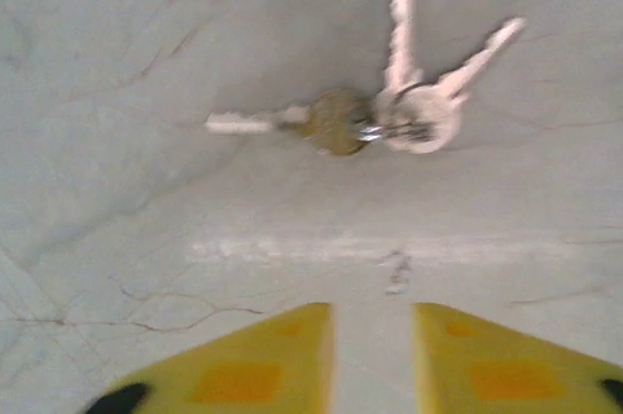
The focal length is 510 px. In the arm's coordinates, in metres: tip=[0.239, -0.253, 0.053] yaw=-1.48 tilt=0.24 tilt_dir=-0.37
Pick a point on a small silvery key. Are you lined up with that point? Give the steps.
Small silvery key: pixel (412, 115)
Spot straight below the gripper: (355, 238)
Gap right in the image ≈ 0.014 m
Gap up in the image ≈ 0.032 m
Image right, in the arm's axes = (cos(yaw), sin(yaw)) = (cos(-1.48), sin(-1.48)) = (0.091, -0.996)
Image up, in the arm's axes = (-sin(yaw), cos(yaw)) = (0.996, 0.091)
Move = gap right × image right + gap up × image up = 0.014 × (0.091, -0.996) + 0.032 × (0.996, 0.091) = (0.033, -0.011) m
Target = tip + move = (0.239, -0.253) + (0.033, -0.011) = (0.272, -0.264) m
Length of the move = √(0.033² + (-0.011)²) = 0.035 m
Lined up (within 0.02 m)? 0.035 ≥ 0.02, so no
